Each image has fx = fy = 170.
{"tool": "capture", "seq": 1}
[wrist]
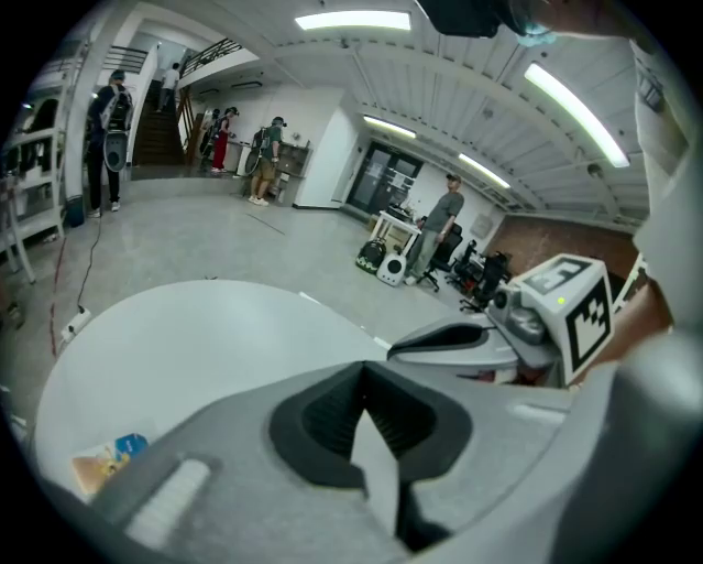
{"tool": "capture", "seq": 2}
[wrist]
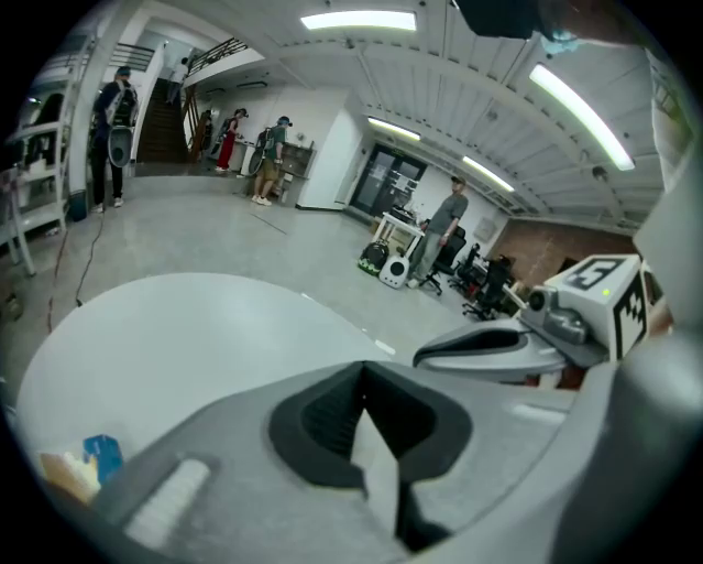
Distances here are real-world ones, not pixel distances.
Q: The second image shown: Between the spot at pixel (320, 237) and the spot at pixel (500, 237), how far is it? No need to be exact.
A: Approximately 5.0 m
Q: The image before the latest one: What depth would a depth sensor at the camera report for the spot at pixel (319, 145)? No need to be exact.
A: Approximately 2.6 m
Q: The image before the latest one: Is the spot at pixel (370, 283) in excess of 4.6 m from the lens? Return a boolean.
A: False
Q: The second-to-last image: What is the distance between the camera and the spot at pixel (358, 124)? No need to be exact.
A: Approximately 3.1 m
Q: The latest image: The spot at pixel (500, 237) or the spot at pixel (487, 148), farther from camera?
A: The spot at pixel (500, 237)
